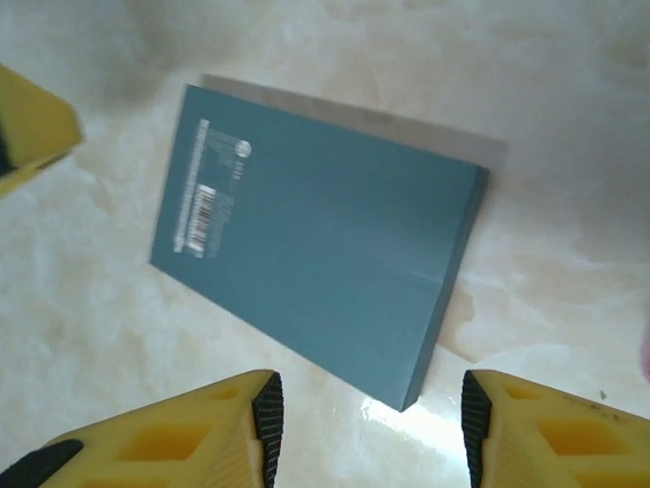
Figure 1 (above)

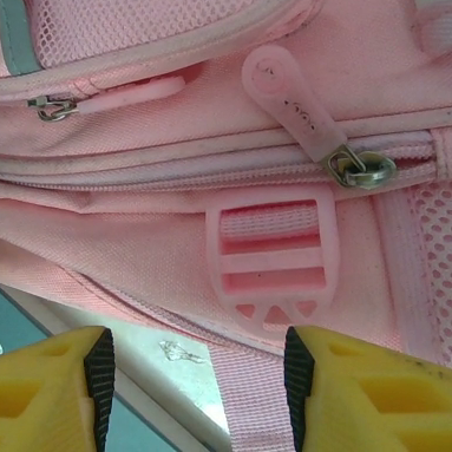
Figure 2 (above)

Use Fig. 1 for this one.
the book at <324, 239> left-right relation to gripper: Left.
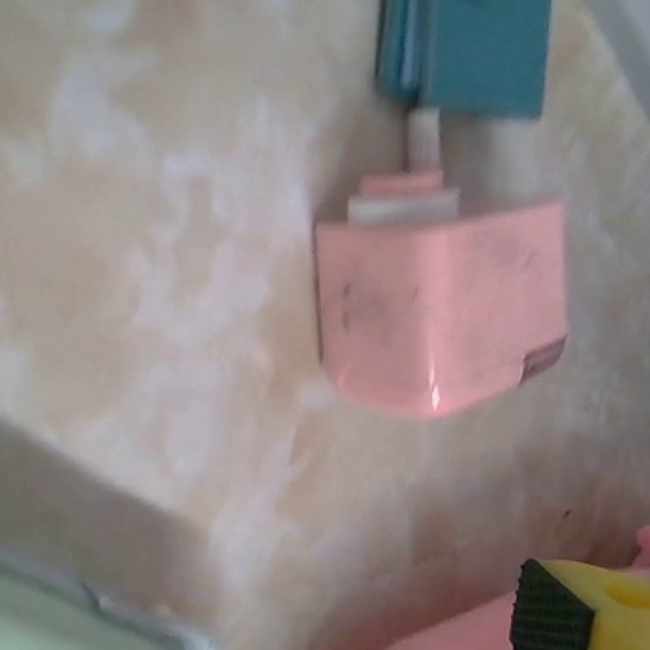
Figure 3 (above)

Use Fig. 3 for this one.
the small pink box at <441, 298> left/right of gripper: Right.
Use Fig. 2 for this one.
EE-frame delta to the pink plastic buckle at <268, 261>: Right 0.7 inches, then up 0.0 inches, then forward 1.1 inches.
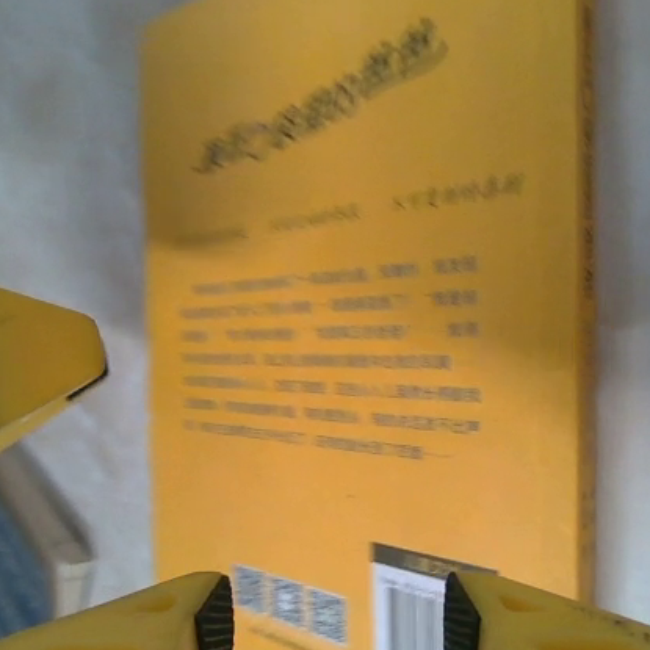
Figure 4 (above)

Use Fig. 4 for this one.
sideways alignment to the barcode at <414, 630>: Right 0.7 inches.
